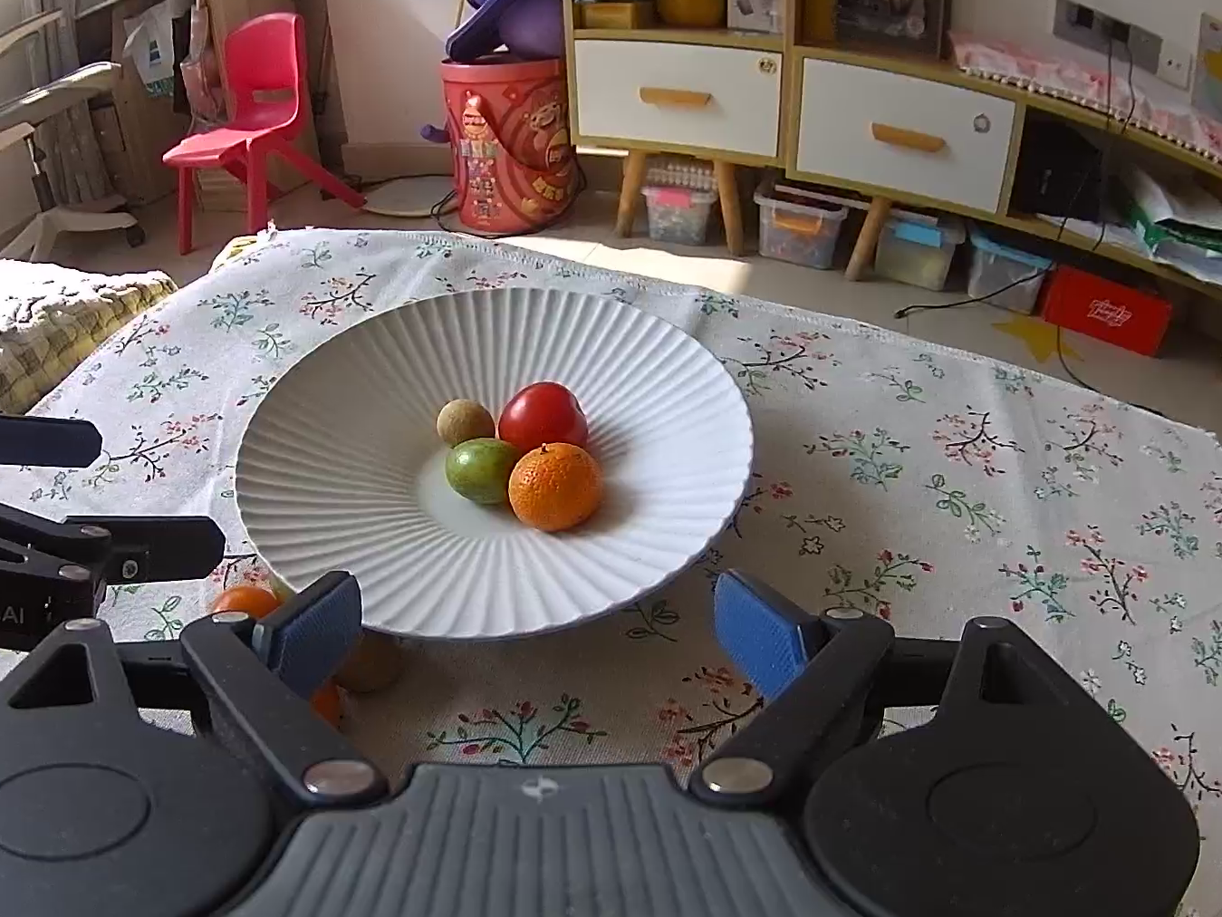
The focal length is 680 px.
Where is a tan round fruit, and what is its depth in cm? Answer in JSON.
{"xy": [464, 418], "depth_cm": 29.1}
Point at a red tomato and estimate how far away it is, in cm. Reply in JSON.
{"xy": [544, 414], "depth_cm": 27.5}
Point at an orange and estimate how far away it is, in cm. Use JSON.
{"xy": [554, 487], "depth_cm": 24.4}
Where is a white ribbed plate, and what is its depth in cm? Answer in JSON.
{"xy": [339, 471], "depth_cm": 27.6}
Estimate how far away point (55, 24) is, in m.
1.353
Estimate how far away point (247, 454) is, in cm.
25.8
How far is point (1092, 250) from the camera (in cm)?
79.0
